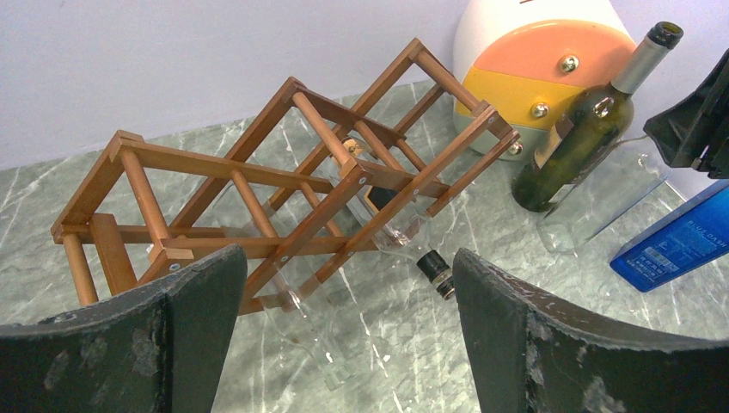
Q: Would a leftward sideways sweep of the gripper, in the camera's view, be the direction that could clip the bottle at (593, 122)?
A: no
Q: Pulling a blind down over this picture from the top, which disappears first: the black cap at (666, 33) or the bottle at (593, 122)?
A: the black cap
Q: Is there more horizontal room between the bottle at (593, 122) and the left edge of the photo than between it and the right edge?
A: yes
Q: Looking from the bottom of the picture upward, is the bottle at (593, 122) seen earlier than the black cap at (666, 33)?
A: yes
